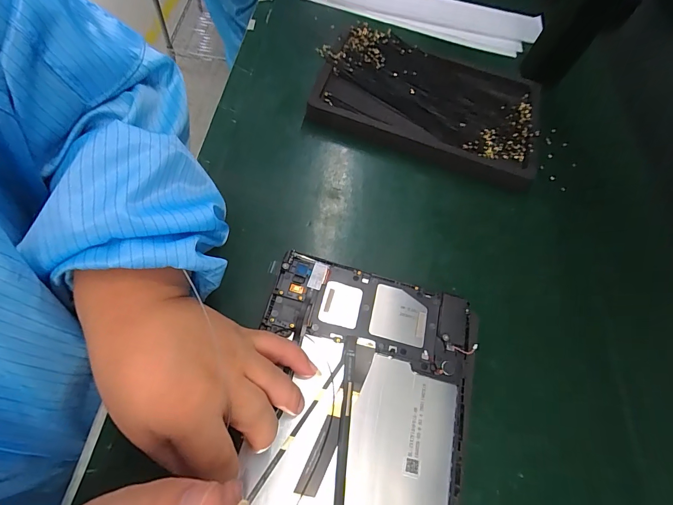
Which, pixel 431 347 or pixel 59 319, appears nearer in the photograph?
pixel 59 319

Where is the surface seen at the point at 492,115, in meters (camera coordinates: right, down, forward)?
(0.169, -0.149, 0.390)

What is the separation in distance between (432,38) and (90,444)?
548 mm

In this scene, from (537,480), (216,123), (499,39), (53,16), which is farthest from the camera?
(499,39)

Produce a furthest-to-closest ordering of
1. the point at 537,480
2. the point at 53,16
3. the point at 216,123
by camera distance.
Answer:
the point at 216,123 > the point at 537,480 > the point at 53,16

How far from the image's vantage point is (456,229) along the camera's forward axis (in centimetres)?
34.6

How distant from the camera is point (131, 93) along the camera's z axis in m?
0.214

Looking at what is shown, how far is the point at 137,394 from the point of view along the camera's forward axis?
7.01 inches

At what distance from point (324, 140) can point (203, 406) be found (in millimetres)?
284

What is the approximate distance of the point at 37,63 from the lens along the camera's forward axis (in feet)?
0.575

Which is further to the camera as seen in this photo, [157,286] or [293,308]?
[293,308]

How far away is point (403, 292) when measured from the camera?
0.279 metres

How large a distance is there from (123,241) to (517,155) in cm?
36.4

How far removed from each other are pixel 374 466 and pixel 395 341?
0.080m

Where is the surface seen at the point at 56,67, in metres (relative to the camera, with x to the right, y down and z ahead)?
(-0.142, -0.094, 0.182)

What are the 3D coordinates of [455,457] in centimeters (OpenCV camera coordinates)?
(7.7, 13.2, 23.2)

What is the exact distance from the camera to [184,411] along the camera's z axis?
17.6cm

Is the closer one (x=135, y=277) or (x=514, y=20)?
(x=135, y=277)

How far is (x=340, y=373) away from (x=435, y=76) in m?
0.341

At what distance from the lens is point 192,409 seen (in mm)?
178

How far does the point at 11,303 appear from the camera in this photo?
174mm

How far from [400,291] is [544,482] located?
0.167m

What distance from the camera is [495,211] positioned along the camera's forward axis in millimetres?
357
